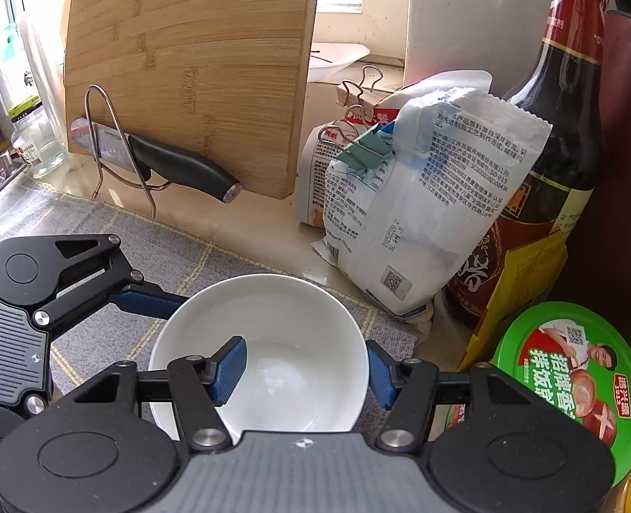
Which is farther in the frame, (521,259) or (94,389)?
(521,259)

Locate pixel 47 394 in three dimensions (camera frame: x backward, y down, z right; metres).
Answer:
(-0.077, 0.050, -0.098)

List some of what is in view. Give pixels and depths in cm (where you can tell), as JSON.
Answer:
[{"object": "black-handled knife", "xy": [174, 166], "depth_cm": 22.9}, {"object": "green printed lid", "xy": [568, 376], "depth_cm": 10.3}, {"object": "green binder clip", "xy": [366, 152], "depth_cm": 17.6}, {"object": "bamboo cutting board", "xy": [191, 76], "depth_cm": 21.1}, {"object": "dark glass sauce bottle", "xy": [547, 179]}]

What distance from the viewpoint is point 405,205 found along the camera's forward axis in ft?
0.569

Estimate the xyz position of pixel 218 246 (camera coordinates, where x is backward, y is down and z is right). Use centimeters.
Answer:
(-26.4, -0.9, -8.2)

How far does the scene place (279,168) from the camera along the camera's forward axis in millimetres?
220

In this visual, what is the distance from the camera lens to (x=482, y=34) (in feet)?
0.544

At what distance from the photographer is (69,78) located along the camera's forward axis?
27.3cm

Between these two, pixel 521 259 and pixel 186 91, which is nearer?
pixel 521 259

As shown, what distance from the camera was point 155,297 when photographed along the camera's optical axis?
0.498 feet

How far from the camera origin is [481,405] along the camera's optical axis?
2.46 inches

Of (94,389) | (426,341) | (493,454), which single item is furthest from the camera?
(426,341)

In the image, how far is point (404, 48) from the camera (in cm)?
28.8

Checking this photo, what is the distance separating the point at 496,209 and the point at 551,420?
4.16 inches

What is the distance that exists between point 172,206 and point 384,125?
23.7 centimetres

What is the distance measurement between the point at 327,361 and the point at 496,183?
4.60 inches

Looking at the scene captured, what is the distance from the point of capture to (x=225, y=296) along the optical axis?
6.43 inches

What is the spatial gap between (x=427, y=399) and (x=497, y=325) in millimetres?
101
